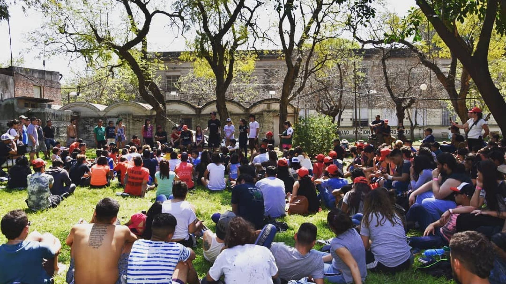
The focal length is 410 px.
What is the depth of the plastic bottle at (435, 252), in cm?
557.8
